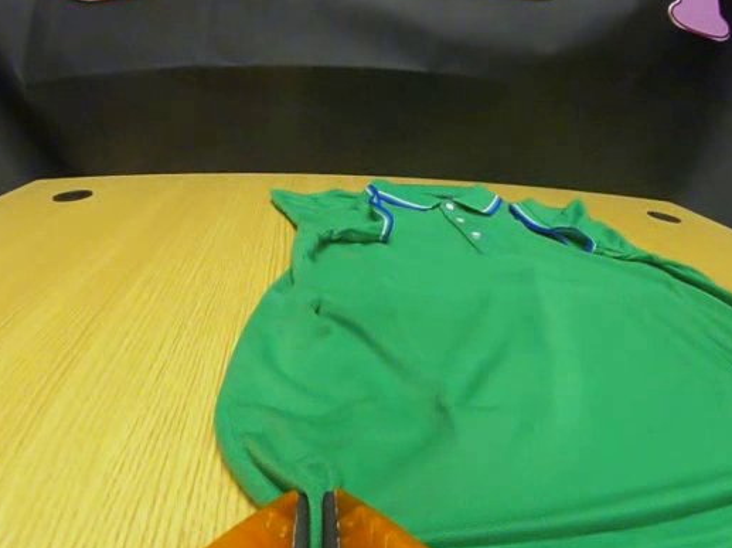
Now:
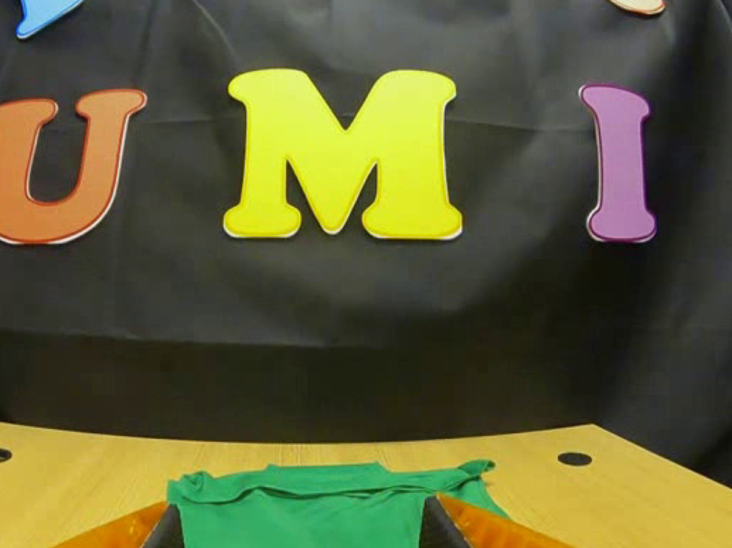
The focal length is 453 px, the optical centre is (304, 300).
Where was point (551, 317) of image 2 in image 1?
[631, 92]
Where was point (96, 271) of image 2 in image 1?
[186, 12]
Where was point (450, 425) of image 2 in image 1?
[541, 168]
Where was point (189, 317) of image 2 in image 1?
[288, 47]
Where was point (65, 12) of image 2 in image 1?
out of view
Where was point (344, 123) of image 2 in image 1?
out of view
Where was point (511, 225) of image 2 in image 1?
out of view
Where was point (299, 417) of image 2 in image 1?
[396, 149]
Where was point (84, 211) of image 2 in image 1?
out of view
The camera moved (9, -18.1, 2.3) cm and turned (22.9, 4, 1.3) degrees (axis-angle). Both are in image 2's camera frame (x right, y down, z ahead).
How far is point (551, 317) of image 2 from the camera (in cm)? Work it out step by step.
Match in image 1: (631, 92)
Lens distortion: too large to triangulate
Depth: about 62.1 cm
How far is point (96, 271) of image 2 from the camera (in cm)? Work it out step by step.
Match in image 1: (186, 12)
Lens distortion: too large to triangulate
Depth: about 60.2 cm
